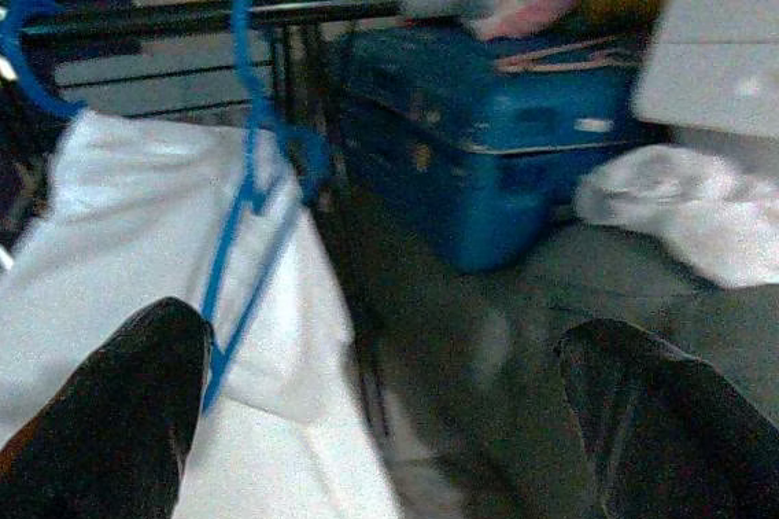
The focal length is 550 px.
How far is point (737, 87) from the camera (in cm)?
57.0
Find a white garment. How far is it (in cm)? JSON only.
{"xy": [713, 213], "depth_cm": 52.5}
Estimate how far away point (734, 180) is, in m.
0.54
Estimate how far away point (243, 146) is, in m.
0.42
